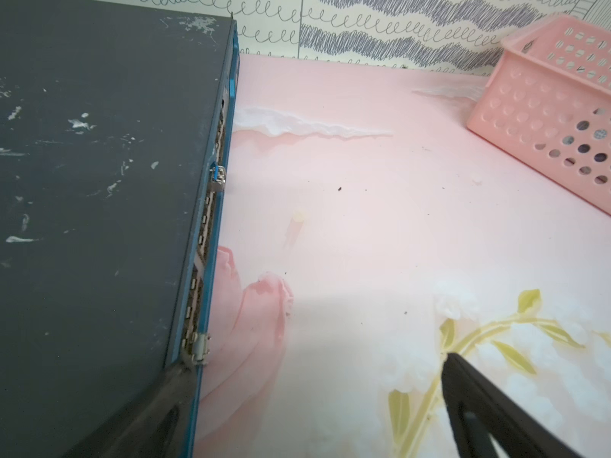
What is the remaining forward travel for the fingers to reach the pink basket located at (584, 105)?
18.8 cm along the approach axis.

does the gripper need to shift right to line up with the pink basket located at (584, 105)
Yes.

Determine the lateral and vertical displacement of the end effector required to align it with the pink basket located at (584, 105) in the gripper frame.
Move the gripper 23.8 cm to the right and 7.2 cm up.

